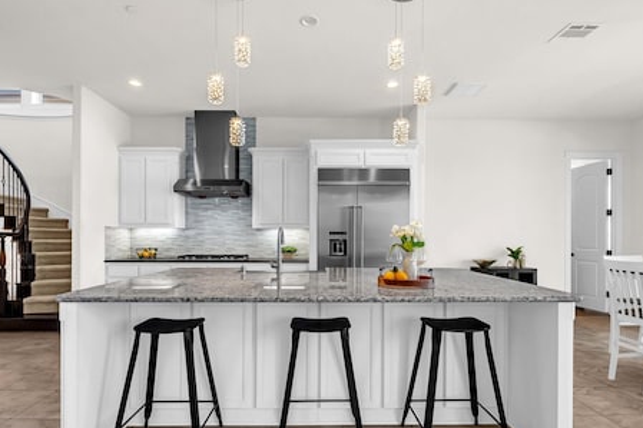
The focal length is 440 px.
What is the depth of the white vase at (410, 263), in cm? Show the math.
Edges: (410, 251), (410, 279)
Real size ~ 16.8 cm
Apparent size = 279 - 251 = 28 px
Distance from the camera = focal length * real size / apparent size = 440 * 16.8 / 28 = 264.0 cm
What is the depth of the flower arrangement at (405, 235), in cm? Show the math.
Edges: (390, 234), (423, 235)
Real size ~ 20.5 cm
Apparent size = sqrt((423 - 390)**2 + (235 - 234)**2) = 33 px
Distance from the camera = focal length * real size / apparent size = 440 * 20.5 / 33 = 273.3 cm
